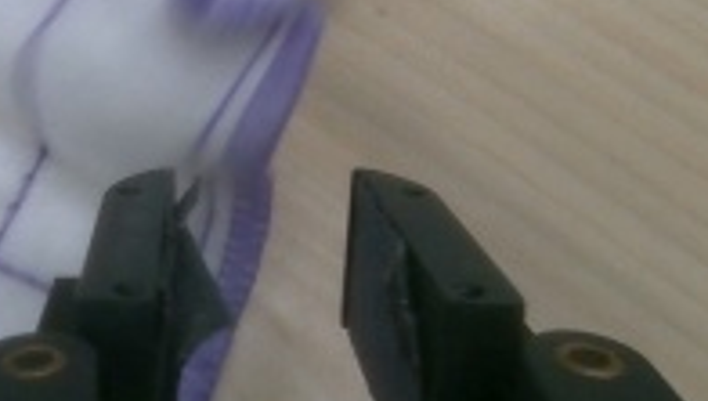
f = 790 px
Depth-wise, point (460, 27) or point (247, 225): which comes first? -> point (247, 225)
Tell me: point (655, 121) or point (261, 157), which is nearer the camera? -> point (261, 157)
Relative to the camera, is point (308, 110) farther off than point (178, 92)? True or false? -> true
